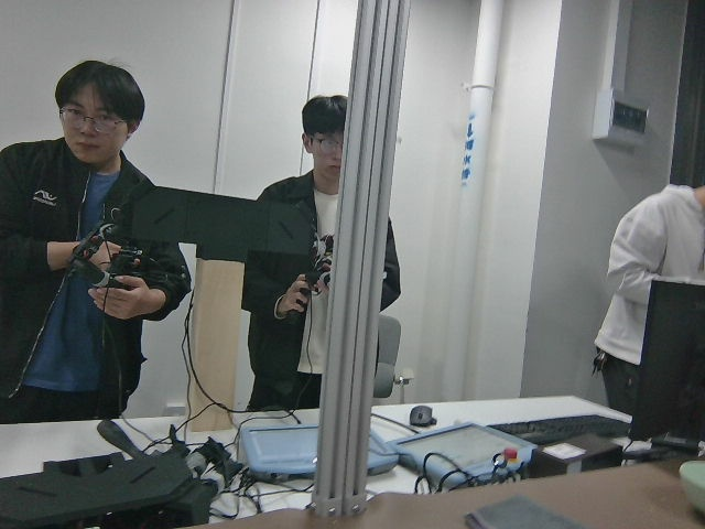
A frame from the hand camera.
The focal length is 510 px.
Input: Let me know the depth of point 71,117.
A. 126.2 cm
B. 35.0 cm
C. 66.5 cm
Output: A
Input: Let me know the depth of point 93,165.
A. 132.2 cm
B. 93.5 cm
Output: A
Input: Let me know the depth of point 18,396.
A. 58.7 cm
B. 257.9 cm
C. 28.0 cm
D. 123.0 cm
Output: D
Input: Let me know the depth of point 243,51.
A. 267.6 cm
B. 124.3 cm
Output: A
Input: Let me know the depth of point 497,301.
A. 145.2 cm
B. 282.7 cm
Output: B
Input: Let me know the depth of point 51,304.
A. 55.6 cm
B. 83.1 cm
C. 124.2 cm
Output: C
